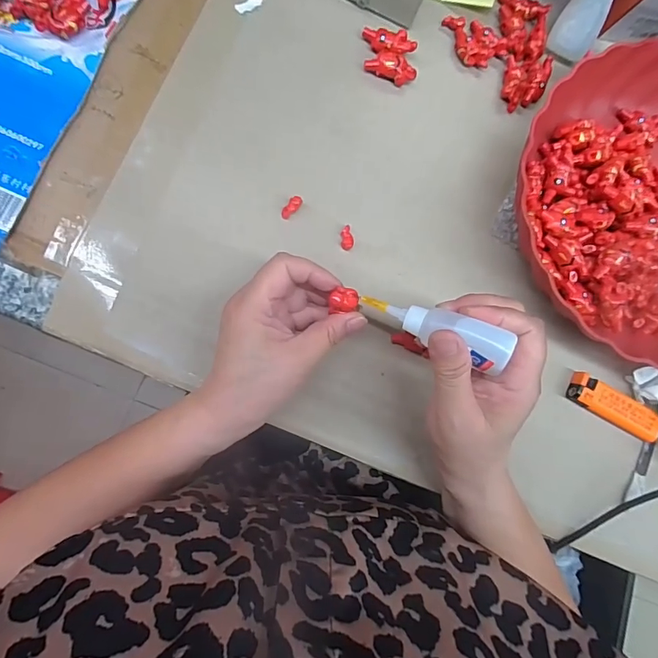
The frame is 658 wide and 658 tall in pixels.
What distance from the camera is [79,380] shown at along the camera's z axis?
97.0 cm

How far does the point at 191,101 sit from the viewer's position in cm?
32.7

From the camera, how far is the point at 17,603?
0.618 ft

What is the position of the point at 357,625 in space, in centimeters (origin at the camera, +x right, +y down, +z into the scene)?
(1.3, 13.1, 19.3)

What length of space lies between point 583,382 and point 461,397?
159 millimetres

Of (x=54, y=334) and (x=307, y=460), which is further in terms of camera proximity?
(x=307, y=460)

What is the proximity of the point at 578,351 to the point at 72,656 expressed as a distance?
1.206 feet

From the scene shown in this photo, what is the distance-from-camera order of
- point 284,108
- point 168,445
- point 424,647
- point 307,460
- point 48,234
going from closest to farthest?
point 424,647
point 168,445
point 48,234
point 284,108
point 307,460

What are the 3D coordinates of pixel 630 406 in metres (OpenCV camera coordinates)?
(0.238, 0.062, 0.345)

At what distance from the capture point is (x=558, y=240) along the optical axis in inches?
12.72

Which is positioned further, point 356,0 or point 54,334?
point 356,0

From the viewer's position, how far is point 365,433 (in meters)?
0.331

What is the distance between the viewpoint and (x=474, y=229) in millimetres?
353

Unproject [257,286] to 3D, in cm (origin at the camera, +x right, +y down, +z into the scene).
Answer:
(-4.2, -2.5, 25.7)

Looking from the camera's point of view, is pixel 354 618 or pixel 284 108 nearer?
pixel 354 618

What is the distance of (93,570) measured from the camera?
0.643 ft

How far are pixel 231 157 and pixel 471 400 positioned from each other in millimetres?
244

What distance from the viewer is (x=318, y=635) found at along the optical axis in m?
0.182

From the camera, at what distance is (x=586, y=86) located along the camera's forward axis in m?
0.347

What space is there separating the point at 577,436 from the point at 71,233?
408 millimetres

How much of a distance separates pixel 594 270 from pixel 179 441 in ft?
1.044

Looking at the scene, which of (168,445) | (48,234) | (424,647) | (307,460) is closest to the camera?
(424,647)

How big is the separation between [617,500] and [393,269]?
0.259 metres
